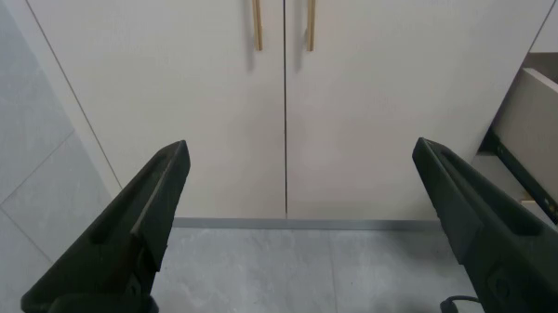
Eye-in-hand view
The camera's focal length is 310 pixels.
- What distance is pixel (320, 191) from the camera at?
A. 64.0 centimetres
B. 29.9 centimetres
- A
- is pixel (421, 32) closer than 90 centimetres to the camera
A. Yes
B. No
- A
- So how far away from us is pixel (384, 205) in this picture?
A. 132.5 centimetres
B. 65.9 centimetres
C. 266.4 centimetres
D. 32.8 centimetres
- B
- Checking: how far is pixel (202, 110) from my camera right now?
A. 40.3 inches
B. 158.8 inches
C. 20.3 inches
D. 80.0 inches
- C
